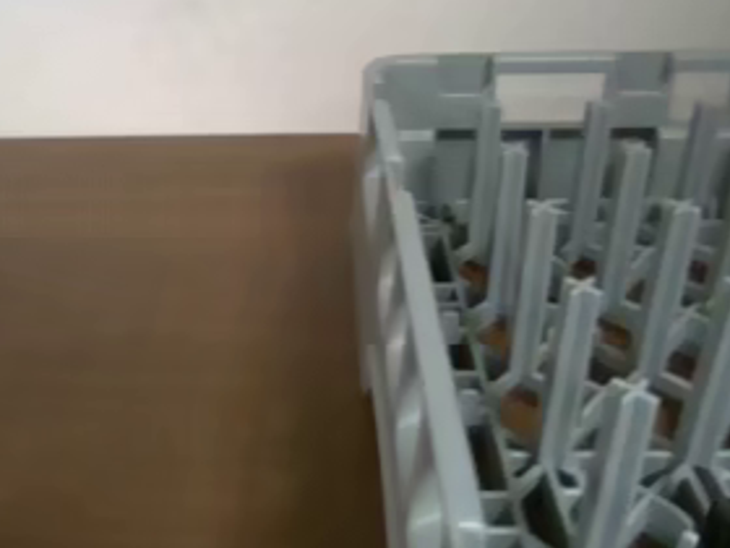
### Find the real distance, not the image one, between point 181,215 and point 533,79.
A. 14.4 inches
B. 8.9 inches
B.

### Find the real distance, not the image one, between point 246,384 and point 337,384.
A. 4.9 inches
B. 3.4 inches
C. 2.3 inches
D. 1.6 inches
D.

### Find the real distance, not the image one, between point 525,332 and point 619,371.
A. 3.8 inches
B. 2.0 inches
B.

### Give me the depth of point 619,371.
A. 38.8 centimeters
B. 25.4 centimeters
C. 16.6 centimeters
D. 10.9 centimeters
A.

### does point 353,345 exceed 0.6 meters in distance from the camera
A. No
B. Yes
A.

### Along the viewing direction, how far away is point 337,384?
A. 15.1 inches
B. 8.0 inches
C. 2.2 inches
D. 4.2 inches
A.

